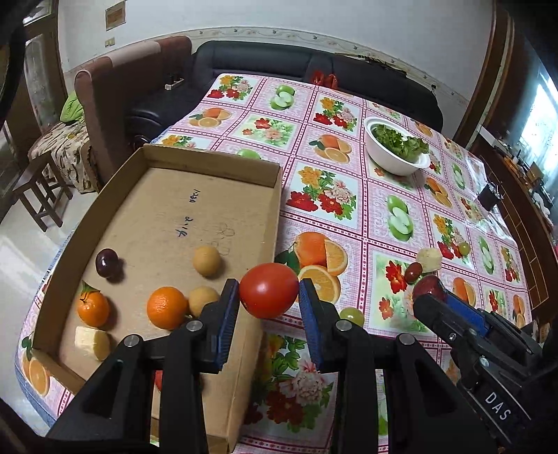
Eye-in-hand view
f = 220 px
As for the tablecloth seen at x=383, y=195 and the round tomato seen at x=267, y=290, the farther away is the tablecloth.
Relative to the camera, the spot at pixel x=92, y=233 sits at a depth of 184 mm.
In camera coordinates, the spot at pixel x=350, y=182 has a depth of 305 mm.
